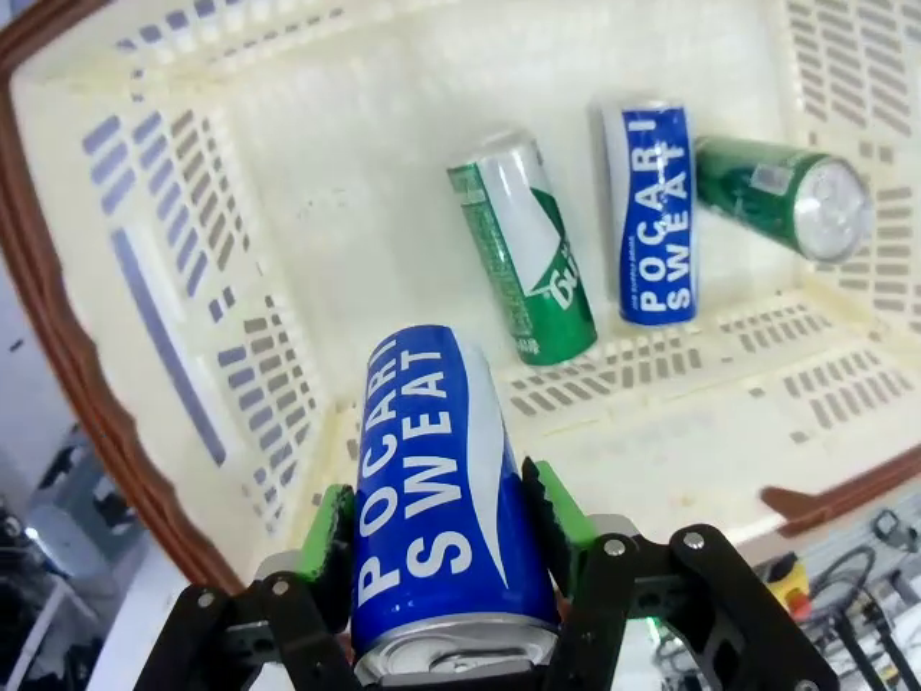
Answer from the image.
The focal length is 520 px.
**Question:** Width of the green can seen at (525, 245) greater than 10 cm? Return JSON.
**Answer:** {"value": false}

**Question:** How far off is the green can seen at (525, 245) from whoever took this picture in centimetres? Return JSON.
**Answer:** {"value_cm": 27.3}

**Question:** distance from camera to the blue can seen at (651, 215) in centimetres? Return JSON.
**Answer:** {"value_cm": 27.1}

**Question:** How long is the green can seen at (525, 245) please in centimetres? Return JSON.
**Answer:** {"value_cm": 13.0}

